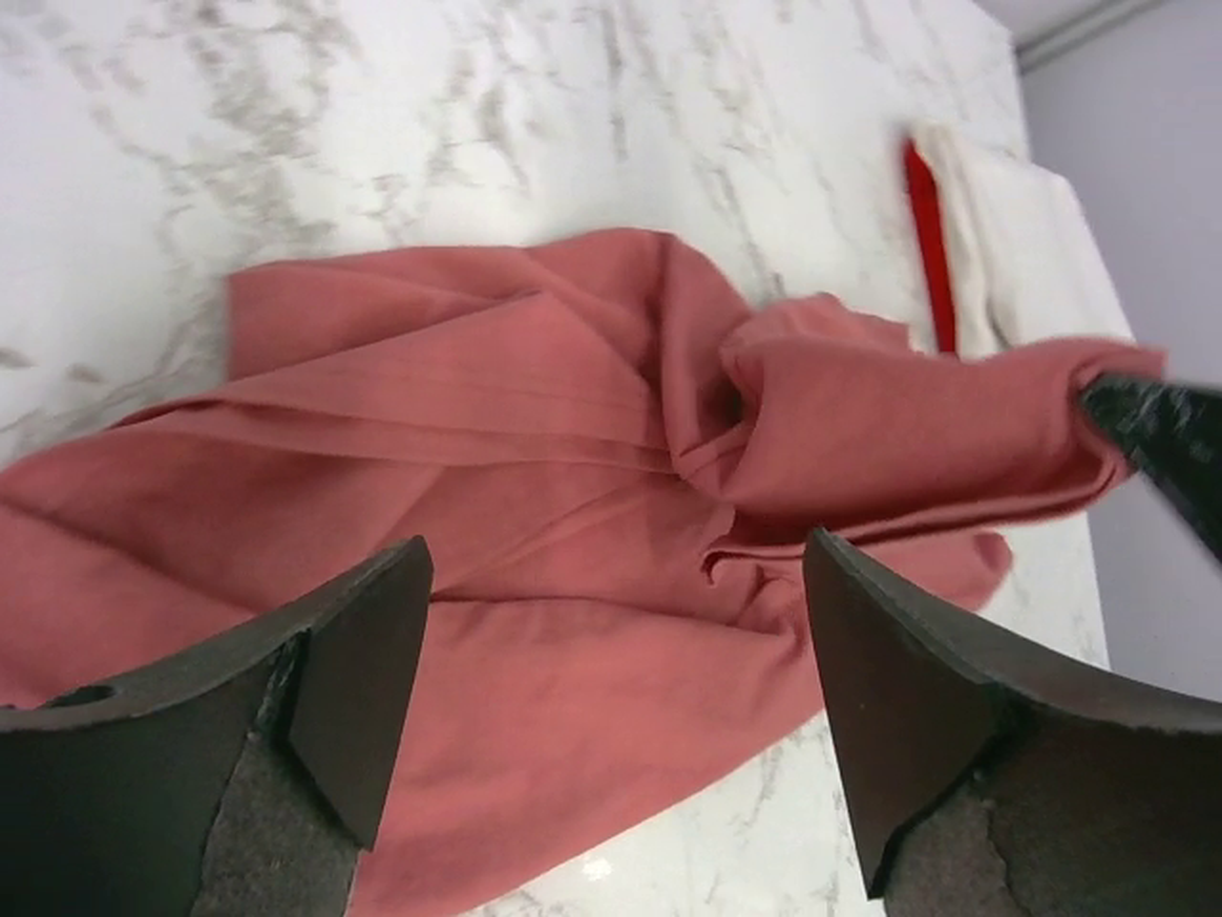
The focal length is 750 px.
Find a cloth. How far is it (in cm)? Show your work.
Location: (613, 447)
Endpoints: (553, 245), (609, 833)
Size in the image = sqrt((609 - 553)^2 + (833 - 245)^2) = 591 px
Actual size: about 24.6 cm
Depth = focal length * actual size / size in the image = 750 * 24.6 / 591 = 31.2 cm
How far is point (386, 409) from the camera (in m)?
0.24
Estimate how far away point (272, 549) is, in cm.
22.3
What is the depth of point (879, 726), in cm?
10.5
